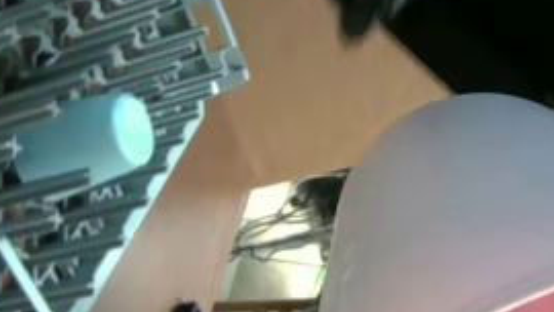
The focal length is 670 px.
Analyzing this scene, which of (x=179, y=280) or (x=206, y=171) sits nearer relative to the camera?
(x=179, y=280)

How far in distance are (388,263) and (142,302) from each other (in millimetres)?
618

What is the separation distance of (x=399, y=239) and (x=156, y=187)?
50.6 centimetres

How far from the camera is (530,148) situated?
0.09 metres

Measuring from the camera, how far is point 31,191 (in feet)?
1.56

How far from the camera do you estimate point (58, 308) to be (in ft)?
1.44

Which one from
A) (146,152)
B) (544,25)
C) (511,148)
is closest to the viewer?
(511,148)

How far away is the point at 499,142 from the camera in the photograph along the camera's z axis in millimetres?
93

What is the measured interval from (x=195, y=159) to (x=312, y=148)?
214mm

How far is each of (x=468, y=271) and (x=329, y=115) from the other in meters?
0.92

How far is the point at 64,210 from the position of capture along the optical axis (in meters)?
0.54

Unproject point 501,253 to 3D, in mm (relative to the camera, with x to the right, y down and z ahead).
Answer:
(21, 9, 63)

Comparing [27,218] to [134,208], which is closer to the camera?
[27,218]

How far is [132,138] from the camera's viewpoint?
0.49 m

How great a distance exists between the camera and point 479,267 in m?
0.06

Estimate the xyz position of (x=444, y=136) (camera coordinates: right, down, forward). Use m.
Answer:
(0.026, -0.003, 0.104)

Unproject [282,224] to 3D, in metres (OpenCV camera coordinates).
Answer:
(0.027, 0.317, 3.104)

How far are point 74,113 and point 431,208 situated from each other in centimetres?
44.2

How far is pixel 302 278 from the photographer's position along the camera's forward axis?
9.729ft

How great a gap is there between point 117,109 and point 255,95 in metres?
0.50

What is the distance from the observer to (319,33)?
2.998ft

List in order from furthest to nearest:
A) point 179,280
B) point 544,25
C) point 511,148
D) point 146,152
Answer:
point 179,280 > point 146,152 > point 544,25 > point 511,148

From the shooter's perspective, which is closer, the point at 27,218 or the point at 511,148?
the point at 511,148
